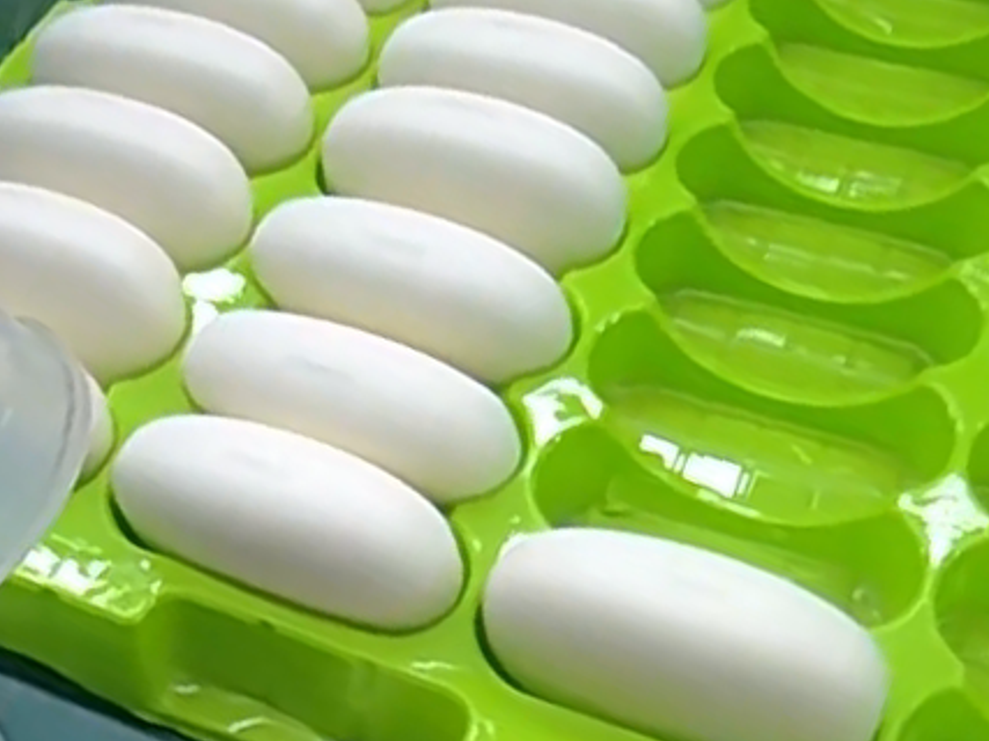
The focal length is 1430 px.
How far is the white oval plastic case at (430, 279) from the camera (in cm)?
28.4
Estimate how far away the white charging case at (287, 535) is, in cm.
25.2
